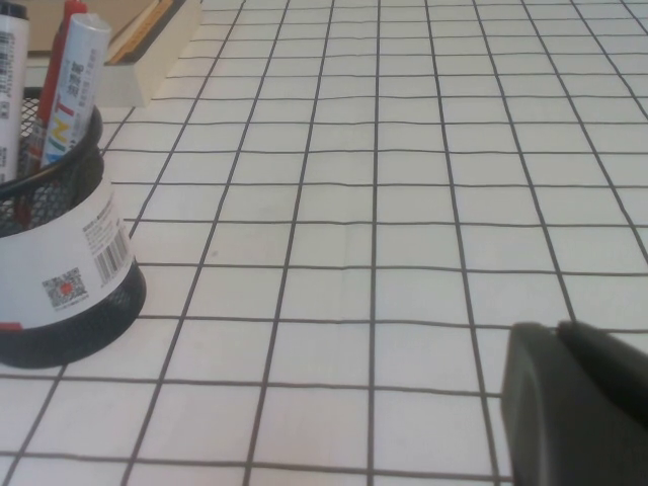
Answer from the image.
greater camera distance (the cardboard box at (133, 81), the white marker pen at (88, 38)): cardboard box
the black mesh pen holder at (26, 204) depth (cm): 23.7
